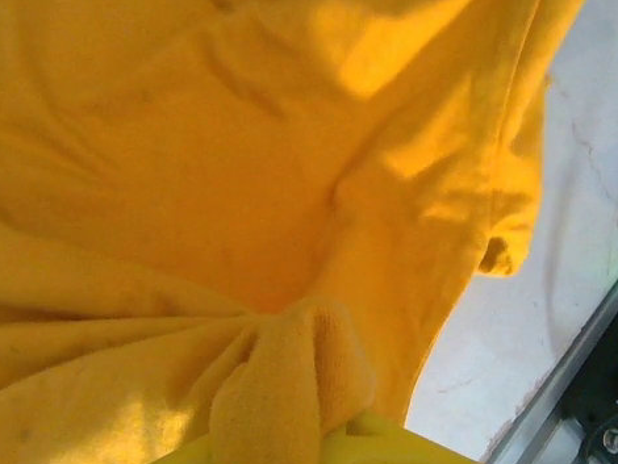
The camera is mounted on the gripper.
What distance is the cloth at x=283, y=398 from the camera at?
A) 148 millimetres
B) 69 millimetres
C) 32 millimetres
B) 69 millimetres
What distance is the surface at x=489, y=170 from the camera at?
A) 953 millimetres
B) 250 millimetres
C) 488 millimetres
B) 250 millimetres
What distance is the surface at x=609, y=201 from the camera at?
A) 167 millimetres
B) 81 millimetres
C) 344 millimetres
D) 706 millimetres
C) 344 millimetres
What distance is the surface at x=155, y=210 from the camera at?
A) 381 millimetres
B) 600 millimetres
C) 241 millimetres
C) 241 millimetres
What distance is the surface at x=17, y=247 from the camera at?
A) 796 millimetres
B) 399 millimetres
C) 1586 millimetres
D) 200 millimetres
D) 200 millimetres
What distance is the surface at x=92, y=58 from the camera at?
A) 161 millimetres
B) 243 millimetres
B) 243 millimetres
